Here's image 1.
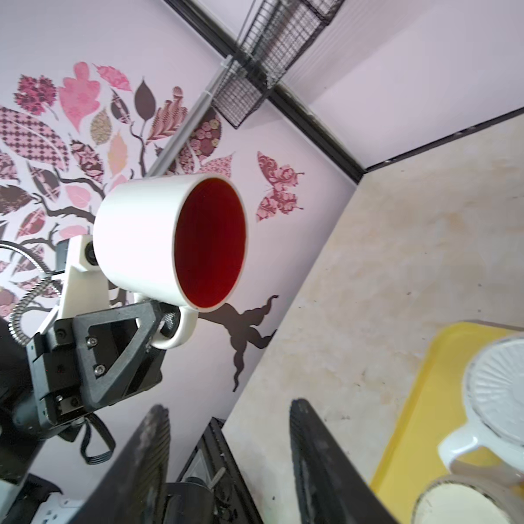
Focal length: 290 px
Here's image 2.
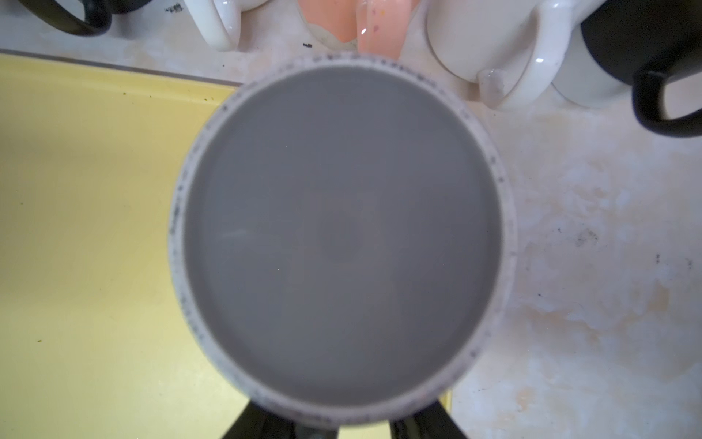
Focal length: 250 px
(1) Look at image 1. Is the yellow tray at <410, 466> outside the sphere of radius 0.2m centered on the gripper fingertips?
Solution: yep
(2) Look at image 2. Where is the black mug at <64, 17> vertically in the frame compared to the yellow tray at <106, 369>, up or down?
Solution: up
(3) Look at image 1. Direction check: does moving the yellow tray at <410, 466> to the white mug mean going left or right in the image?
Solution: left
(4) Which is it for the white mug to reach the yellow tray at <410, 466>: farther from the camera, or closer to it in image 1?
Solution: farther
